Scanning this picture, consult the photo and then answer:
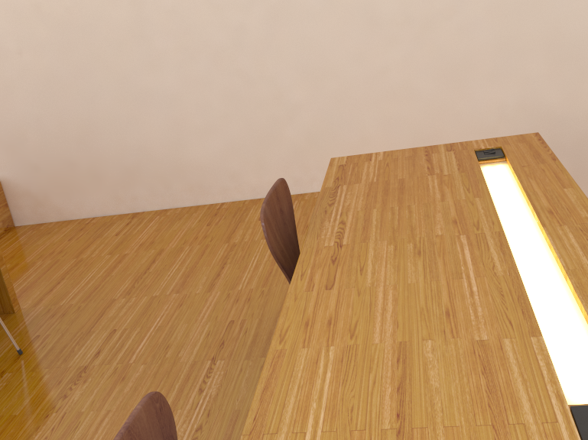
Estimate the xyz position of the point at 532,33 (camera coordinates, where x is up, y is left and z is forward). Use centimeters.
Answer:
(100, -129, 364)

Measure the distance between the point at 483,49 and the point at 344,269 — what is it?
248cm

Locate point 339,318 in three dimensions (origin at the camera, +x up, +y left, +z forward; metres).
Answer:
(-0.21, -0.10, 1.44)

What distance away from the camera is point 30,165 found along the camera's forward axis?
4379 millimetres

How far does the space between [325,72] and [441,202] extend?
2093mm

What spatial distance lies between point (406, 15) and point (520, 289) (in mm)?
2608

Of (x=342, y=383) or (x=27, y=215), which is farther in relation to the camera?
(x=27, y=215)

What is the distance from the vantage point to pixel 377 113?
3.93 m

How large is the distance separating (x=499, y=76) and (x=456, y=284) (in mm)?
2568

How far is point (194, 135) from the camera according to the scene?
4138 millimetres

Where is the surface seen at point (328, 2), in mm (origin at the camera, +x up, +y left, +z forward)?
(1209, -191, 3730)

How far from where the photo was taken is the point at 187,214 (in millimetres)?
4172

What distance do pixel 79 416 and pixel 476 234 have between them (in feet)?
4.89

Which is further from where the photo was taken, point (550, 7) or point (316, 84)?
point (316, 84)

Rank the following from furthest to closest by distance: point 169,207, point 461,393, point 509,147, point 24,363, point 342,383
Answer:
point 169,207 > point 24,363 > point 509,147 > point 342,383 > point 461,393

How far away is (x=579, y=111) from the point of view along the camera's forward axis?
3.76 m

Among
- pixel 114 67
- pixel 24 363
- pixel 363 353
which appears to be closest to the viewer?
pixel 363 353

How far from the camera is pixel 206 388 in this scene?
93.3 inches

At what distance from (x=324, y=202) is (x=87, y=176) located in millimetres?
2650

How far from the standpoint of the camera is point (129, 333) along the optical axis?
2843 mm

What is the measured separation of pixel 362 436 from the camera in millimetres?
1084

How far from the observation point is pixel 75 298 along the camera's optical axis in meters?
3.27

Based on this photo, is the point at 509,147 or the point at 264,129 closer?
the point at 509,147
